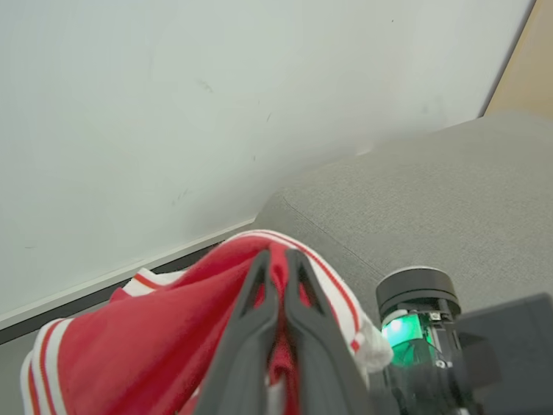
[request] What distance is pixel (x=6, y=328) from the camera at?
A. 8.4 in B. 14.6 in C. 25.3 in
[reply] C
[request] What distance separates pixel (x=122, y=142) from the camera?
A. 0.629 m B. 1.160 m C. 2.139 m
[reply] A
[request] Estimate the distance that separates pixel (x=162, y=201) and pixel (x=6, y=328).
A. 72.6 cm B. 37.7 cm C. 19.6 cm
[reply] B
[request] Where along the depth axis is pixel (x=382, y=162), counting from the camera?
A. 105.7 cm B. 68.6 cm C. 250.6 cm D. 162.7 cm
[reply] B
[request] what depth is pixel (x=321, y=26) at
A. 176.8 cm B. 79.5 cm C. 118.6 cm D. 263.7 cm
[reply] B
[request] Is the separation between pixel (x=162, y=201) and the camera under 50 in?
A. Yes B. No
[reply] A
